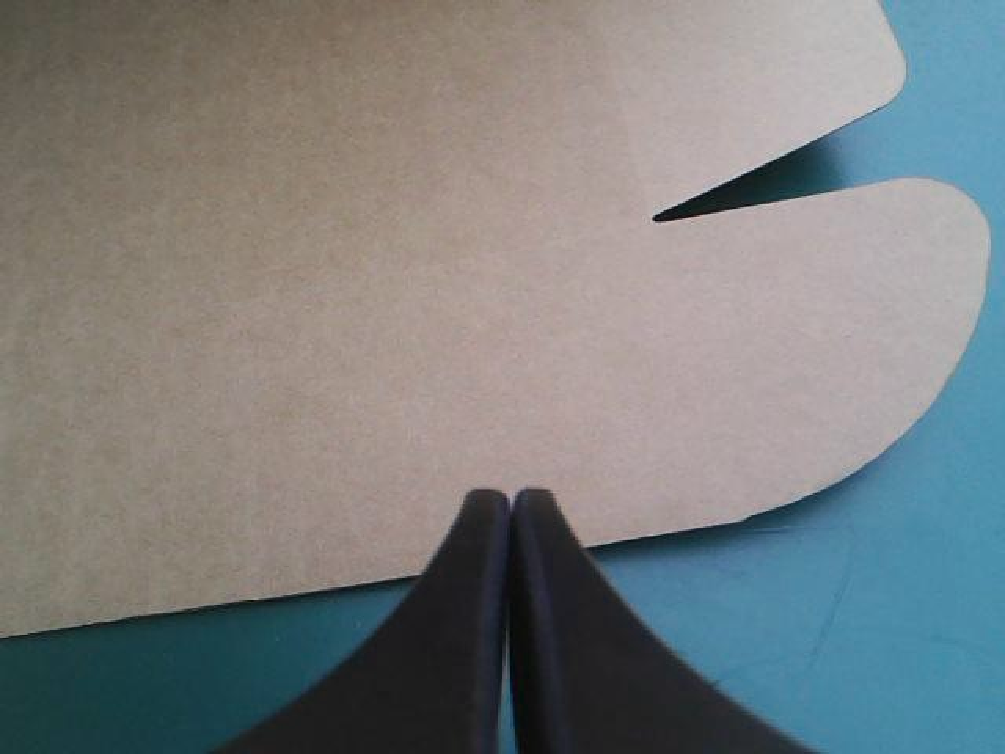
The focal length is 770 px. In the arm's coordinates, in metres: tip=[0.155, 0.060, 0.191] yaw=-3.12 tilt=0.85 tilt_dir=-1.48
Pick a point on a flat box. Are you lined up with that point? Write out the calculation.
Flat box: pixel (394, 267)
Going straight down, the gripper lands at: (532, 636)
Error right in the picture ≈ -0.048 m
Error up in the picture ≈ 0.124 m
Picture right, in the arm's axes = (cos(yaw), sin(yaw)) = (cos(-3.12), sin(-3.12)) = (-1.000, -0.022)
Picture up, in the arm's axes = (-sin(yaw), cos(yaw)) = (0.022, -1.000)
Move = error right × picture right + error up × picture up = -0.048 × (-1.000, -0.022) + 0.124 × (0.022, -1.000) = (0.051, -0.123) m
Goal = tip + move = (0.155, 0.060) + (0.051, -0.123) = (0.206, -0.063) m
Length of the move = √(0.051² + (-0.123)²) = 0.133 m
Lined up (within 0.02 m)? 0.133 ≥ 0.02, so no
